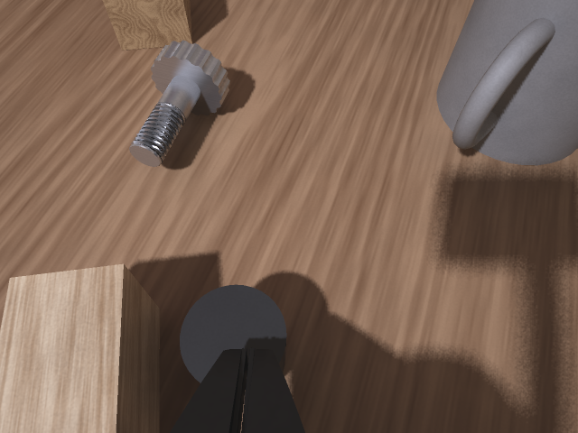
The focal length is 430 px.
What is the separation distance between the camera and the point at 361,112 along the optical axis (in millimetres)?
238

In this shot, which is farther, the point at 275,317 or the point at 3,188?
the point at 3,188

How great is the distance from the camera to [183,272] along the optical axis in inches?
7.46

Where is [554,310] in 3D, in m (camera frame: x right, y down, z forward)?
(0.114, 0.040, 0.184)

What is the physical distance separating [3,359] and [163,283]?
7.0 centimetres

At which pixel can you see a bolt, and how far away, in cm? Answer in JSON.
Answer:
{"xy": [180, 97], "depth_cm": 20.5}

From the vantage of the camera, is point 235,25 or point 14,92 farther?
point 235,25

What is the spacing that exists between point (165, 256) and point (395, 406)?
11.4 cm

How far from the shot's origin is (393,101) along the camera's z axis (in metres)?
0.242

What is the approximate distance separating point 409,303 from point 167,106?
142 mm

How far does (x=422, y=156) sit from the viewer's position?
0.223 metres

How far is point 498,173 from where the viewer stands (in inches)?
8.62

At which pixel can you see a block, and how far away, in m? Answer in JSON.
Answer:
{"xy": [79, 354], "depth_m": 0.125}

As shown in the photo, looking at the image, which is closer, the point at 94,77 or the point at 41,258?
the point at 41,258

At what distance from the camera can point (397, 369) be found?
0.561 ft

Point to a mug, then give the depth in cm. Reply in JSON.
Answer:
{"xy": [534, 96], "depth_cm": 18.6}

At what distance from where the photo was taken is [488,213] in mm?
207

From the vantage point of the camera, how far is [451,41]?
0.268m

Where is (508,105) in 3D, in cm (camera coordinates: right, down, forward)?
(10.0, -5.1, 19.6)

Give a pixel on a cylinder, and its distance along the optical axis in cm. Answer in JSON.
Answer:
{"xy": [230, 327], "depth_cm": 14.2}

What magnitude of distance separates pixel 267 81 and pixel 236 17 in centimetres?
6.1
